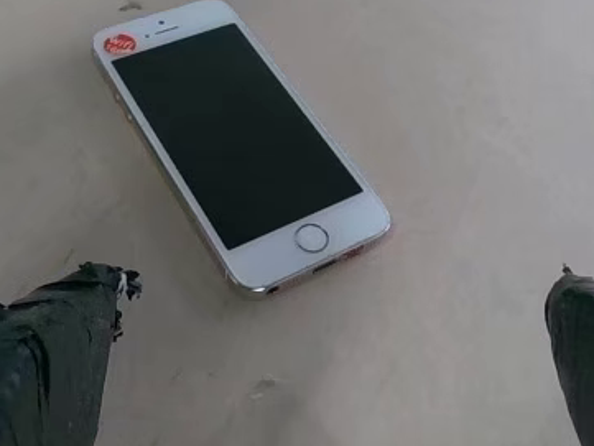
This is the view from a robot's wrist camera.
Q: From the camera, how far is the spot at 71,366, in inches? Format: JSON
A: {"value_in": 3.1}
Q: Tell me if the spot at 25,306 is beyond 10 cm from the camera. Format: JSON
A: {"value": false}
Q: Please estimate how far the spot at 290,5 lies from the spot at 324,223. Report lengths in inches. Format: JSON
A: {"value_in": 3.9}
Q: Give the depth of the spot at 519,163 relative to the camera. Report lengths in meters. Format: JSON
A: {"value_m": 0.219}
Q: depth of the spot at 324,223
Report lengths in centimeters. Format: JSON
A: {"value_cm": 19.8}
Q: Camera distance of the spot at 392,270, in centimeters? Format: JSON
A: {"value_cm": 19.3}
